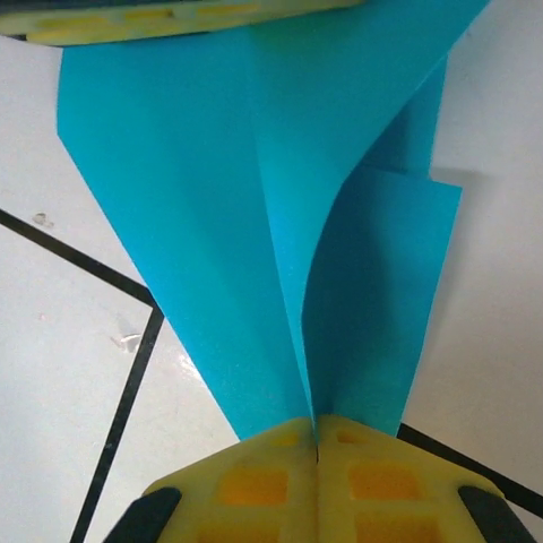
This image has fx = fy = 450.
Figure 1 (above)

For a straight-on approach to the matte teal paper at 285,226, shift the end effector 0.6 cm to the left and 4.0 cm up.
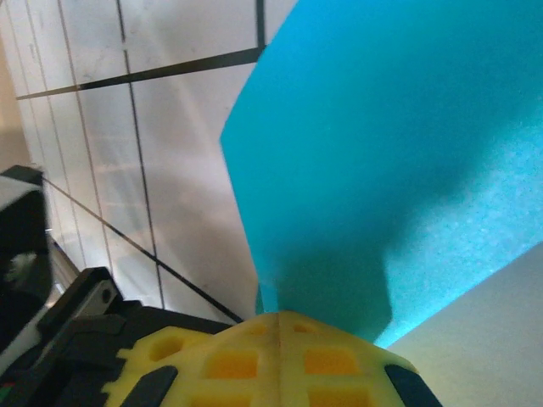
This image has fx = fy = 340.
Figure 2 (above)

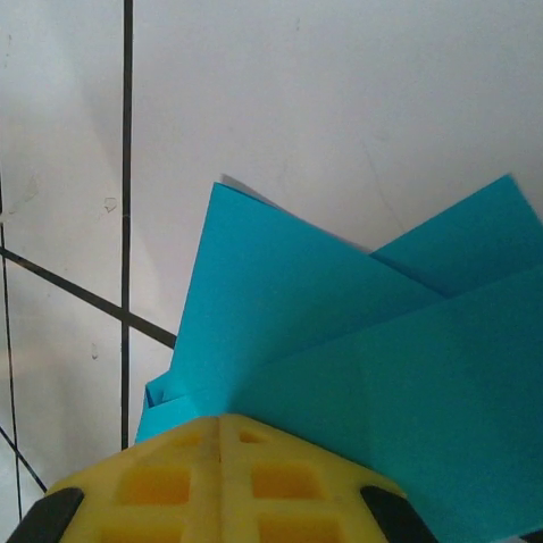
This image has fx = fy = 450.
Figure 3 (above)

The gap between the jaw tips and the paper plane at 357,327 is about 4.2 cm.
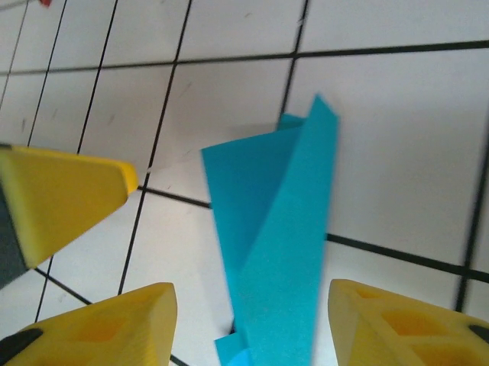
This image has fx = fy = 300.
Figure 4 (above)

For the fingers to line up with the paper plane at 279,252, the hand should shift 1.3 cm to the right.
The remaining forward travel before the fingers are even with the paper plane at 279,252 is 3.7 cm.
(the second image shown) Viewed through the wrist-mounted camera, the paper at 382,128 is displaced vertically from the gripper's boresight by 5.6 cm up.
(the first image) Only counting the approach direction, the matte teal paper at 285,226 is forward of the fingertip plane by 2.1 cm.
